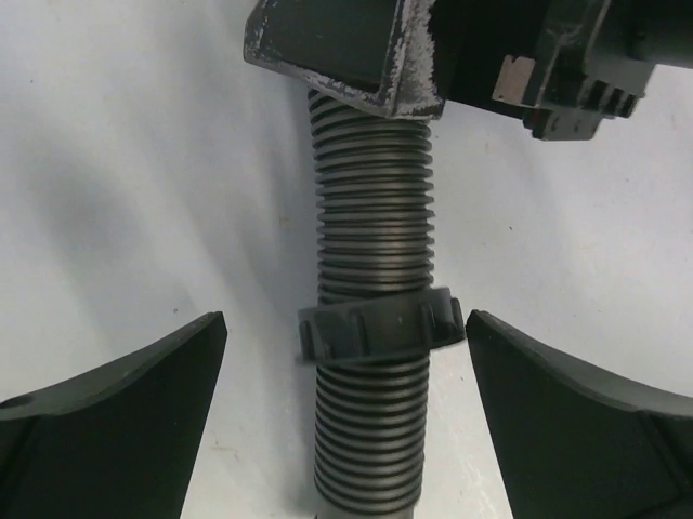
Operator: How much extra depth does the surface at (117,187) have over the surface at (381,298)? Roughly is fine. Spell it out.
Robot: forty-two millimetres
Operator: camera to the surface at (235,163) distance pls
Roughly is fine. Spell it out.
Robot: one hundred eighty millimetres
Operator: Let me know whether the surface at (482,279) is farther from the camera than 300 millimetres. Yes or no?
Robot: no
